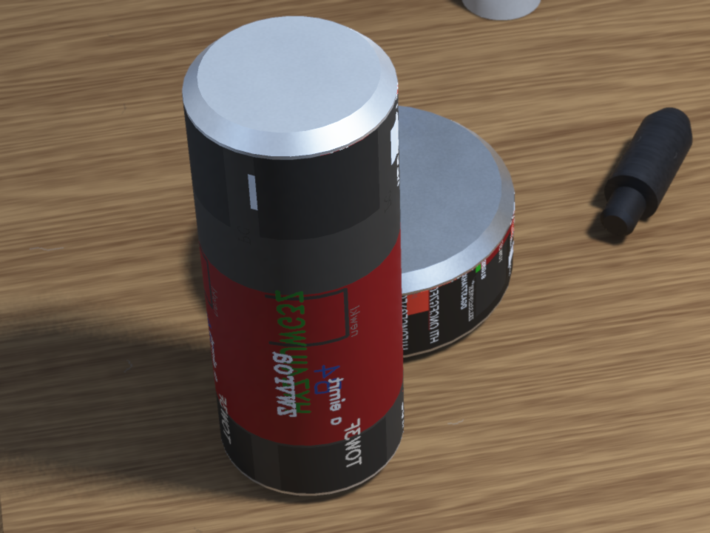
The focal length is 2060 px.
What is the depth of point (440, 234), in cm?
60.4
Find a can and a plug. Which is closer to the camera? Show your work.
Can: pixel (300, 249), depth ≈ 50.8 cm
Plug: pixel (646, 169), depth ≈ 64.8 cm
Compare the depths: 50.8 < 64.8
Closer: can
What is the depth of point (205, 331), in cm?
62.8
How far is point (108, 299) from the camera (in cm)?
63.9
